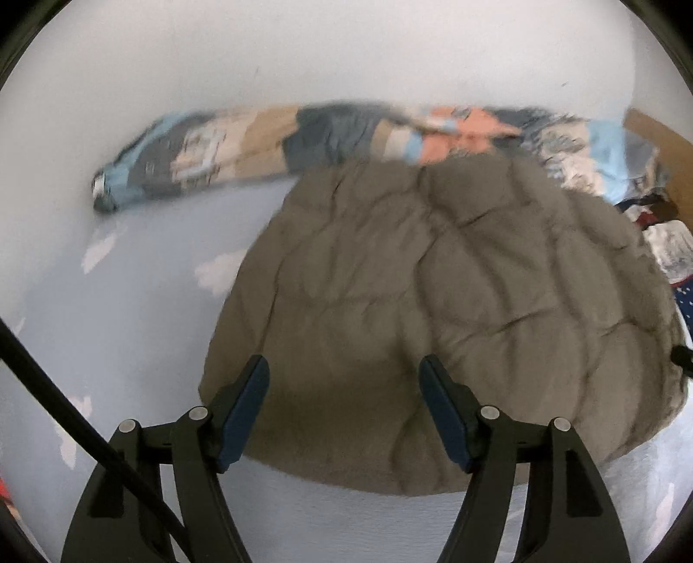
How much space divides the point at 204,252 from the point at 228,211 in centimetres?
12.0

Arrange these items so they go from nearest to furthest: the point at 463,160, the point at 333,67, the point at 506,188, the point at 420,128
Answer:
the point at 506,188
the point at 463,160
the point at 420,128
the point at 333,67

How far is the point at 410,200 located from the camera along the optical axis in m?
0.22

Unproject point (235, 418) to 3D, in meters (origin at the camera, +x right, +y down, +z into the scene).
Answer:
(-0.035, 0.041, 0.073)

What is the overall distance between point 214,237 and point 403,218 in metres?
0.31

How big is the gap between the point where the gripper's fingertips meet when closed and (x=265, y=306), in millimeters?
74

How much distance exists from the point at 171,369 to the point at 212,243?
8.43 inches

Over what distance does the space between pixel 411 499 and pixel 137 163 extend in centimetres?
80.9

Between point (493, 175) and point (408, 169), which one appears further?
point (408, 169)

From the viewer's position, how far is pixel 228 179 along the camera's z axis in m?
0.51

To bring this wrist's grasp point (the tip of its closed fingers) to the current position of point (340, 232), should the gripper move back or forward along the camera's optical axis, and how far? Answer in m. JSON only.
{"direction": "forward", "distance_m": 0.074}

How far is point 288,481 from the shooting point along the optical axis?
15.6 centimetres

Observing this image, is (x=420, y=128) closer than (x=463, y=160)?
No

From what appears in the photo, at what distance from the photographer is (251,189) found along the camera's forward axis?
1.614ft

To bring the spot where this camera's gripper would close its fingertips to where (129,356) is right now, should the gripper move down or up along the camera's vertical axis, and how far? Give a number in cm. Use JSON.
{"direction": "down", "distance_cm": 4.4}

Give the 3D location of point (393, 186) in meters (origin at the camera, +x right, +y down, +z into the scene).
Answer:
(0.044, -0.093, 0.227)

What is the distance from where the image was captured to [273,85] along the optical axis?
2.390 ft

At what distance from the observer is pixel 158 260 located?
35.3 centimetres

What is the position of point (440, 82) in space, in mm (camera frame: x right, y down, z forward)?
(324, -704, 665)

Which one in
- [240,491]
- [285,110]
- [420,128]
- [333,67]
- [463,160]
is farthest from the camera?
[333,67]

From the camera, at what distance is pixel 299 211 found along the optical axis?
0.770ft

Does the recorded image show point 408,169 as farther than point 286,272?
Yes

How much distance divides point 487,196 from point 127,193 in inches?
30.51

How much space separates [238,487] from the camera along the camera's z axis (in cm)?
15.0

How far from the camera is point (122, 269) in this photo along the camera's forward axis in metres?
0.34

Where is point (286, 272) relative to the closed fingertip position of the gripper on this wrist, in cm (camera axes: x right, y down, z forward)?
(-4.2, -4.7, 5.8)

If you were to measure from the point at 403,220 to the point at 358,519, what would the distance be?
22.7cm
